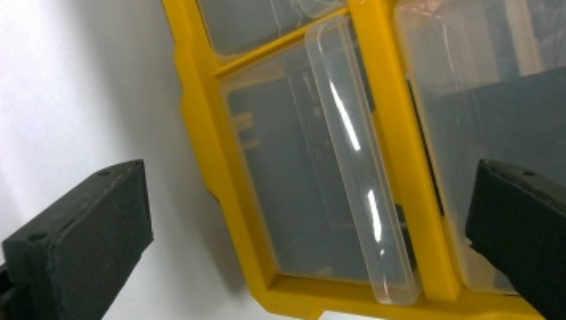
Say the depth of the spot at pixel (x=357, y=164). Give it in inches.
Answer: 5.2 in
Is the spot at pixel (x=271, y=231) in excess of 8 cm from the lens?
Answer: yes
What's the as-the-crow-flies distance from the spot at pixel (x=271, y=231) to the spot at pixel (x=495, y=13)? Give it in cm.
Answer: 13.6 cm
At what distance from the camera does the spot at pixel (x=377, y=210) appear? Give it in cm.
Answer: 13.5 cm
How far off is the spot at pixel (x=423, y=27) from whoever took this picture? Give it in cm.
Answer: 12.1 cm
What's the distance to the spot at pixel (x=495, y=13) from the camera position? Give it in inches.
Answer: 4.3 in
